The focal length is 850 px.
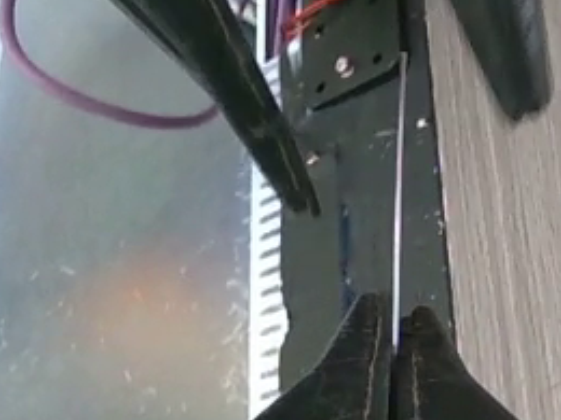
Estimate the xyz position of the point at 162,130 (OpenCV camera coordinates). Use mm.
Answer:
(-76, -53, 581)

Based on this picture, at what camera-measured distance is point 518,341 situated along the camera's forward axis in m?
0.338

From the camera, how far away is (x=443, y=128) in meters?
0.406

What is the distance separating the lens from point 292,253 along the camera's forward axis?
451 mm

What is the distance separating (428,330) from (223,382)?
0.348 meters

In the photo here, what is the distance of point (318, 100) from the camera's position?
46.8 centimetres

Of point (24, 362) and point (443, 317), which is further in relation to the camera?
point (24, 362)

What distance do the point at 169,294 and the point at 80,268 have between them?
107 mm

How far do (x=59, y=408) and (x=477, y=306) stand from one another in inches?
12.39

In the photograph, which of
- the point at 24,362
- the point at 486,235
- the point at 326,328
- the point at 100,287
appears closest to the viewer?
the point at 486,235

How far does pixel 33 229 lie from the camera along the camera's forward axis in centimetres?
66.5

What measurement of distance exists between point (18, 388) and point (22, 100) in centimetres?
26.6

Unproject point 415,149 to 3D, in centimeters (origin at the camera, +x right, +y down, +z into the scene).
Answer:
(6.7, -3.0, 41.4)

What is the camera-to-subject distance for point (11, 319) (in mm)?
643

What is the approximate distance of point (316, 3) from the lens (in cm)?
48.8

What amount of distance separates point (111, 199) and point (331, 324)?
0.789 ft

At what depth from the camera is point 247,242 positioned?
48.0cm

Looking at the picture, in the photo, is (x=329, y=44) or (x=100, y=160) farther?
(x=100, y=160)

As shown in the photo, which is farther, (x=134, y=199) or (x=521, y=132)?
(x=134, y=199)

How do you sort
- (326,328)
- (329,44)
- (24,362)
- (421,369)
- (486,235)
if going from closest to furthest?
1. (421,369)
2. (486,235)
3. (326,328)
4. (329,44)
5. (24,362)

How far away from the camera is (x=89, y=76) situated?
681mm

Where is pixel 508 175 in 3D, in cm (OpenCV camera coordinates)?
(10.2, -1.5, 36.9)

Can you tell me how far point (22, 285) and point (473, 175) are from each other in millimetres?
387
